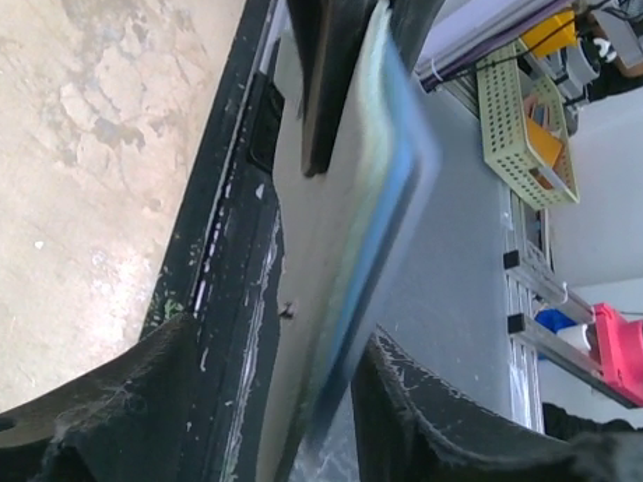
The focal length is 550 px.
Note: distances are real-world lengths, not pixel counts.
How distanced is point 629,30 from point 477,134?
0.920ft

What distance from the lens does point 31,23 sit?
0.450 m

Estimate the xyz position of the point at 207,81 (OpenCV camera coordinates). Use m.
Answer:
(-0.121, -0.170, 0.573)

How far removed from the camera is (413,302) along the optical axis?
691 millimetres

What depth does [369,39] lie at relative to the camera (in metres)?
0.106

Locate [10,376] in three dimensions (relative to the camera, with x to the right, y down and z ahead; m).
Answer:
(-0.209, 0.091, 0.357)

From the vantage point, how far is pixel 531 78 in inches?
41.48

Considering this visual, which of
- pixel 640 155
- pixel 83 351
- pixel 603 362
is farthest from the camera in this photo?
pixel 640 155

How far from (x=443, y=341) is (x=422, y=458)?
66.6cm

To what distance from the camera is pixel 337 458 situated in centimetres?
52.4

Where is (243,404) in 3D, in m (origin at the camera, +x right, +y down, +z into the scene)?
(-0.067, 0.142, 0.470)

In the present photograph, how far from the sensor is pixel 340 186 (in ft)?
0.303

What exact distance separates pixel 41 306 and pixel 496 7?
2.495ft

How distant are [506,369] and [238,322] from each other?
471 millimetres

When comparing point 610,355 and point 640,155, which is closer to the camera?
point 610,355

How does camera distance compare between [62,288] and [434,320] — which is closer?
[62,288]

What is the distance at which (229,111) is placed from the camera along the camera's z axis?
584 millimetres

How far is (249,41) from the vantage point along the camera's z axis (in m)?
0.645

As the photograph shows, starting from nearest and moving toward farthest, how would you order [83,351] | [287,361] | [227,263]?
[287,361], [83,351], [227,263]

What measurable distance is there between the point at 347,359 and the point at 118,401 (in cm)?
3.8

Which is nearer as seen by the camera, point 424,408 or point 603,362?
point 424,408

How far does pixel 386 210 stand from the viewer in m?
0.081
